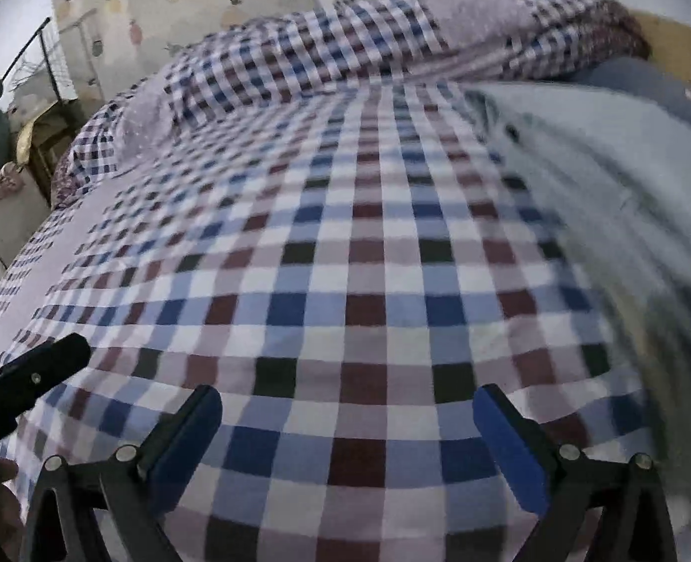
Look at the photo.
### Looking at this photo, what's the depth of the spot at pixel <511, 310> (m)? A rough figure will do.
0.18

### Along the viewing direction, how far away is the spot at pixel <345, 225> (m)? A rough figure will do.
0.25

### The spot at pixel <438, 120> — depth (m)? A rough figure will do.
0.39

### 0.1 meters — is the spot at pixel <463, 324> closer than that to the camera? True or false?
False.

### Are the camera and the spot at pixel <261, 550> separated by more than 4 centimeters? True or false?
True.

